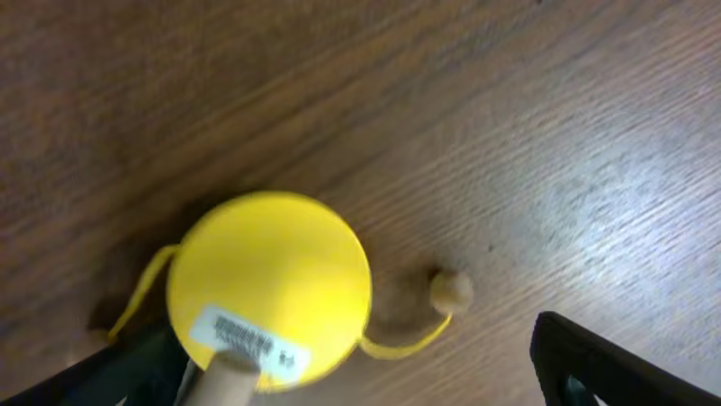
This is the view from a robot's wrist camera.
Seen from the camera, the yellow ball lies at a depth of 8 cm.
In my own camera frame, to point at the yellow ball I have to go up.
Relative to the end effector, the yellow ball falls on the left.
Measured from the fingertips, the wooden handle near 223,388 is 3 cm away.
